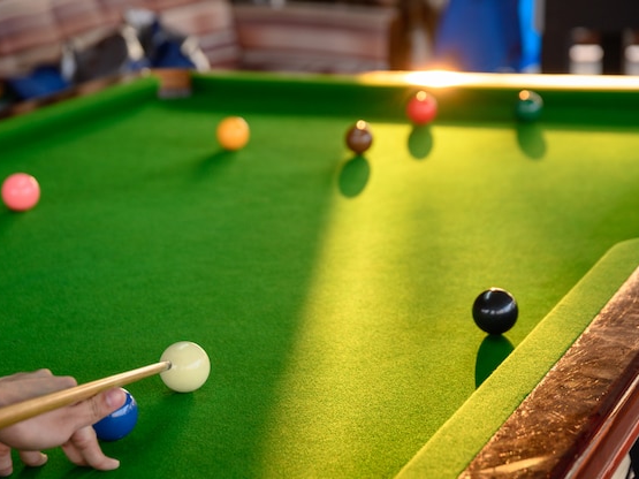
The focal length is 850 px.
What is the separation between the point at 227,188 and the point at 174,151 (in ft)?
1.38

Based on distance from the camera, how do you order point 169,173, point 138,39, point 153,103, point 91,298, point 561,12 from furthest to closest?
point 138,39, point 561,12, point 153,103, point 169,173, point 91,298

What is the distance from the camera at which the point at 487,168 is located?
7.61ft

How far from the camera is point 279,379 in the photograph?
4.37 feet

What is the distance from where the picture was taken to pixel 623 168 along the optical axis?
2241 mm

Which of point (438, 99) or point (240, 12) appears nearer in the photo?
point (438, 99)

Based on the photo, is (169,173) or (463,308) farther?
(169,173)

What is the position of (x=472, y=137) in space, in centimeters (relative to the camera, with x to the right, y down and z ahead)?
(46, -31, 255)

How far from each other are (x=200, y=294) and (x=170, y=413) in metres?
0.46

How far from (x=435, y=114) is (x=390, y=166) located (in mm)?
443

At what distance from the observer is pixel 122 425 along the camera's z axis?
3.85ft

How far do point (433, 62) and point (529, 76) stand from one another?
6.94ft

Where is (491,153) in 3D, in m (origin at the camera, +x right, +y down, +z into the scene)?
(0.49, -0.25, 2.44)

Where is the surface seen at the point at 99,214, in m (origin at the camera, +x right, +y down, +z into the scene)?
(-0.57, -0.06, 2.20)

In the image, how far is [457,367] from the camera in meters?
1.34

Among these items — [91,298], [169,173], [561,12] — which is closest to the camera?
[91,298]

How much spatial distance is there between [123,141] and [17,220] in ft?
2.10

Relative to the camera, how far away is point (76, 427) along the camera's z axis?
1071 mm

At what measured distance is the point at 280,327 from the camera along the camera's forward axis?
150cm

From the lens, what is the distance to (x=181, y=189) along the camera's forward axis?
7.67 feet

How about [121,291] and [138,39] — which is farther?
[138,39]

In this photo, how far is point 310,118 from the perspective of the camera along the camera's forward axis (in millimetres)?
2847

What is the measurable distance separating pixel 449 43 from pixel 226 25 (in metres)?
1.74
